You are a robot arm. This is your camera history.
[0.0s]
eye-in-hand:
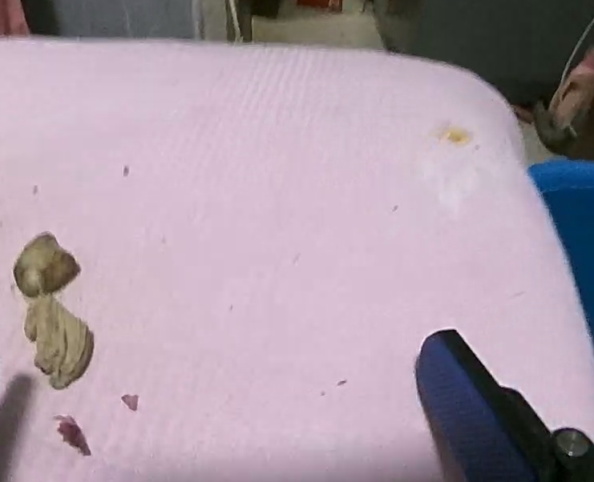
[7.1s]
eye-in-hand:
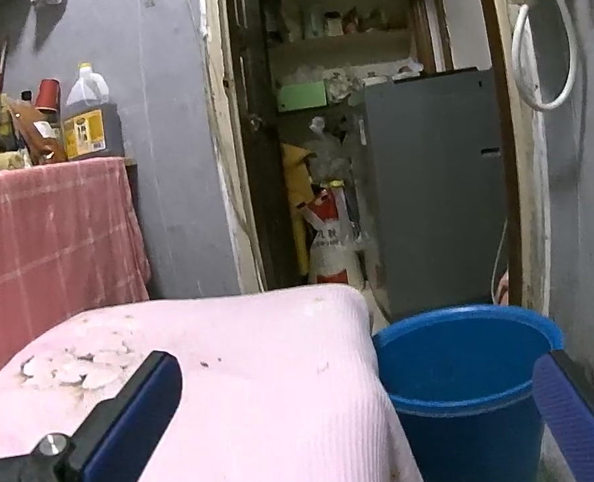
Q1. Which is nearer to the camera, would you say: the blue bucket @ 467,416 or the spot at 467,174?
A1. the blue bucket @ 467,416

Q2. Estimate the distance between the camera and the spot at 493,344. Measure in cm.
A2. 55.0 cm

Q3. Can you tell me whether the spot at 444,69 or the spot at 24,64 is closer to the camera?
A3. the spot at 24,64

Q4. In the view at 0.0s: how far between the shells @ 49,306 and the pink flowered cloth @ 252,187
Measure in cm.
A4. 7.8 cm

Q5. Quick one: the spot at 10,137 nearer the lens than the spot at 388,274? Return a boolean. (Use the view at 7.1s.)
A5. true

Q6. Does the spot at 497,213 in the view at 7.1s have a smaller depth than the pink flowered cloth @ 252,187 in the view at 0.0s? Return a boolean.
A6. false

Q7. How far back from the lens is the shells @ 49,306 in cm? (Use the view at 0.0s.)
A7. 13.0 cm

